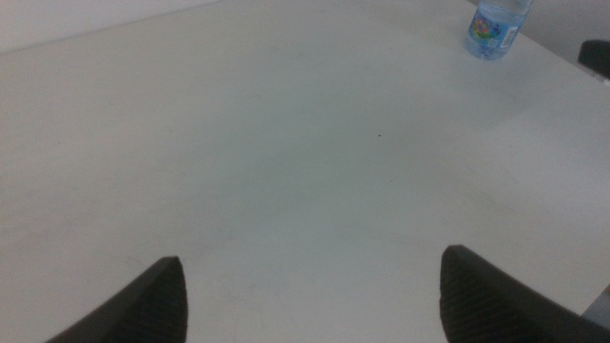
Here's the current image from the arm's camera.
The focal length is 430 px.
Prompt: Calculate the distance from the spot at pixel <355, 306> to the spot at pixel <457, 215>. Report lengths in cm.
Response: 15.5 cm

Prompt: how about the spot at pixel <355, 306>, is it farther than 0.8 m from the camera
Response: no

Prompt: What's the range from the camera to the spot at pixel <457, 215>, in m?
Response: 0.445 m

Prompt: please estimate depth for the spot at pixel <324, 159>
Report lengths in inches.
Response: 19.0 in

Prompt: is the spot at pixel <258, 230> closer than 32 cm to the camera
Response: no

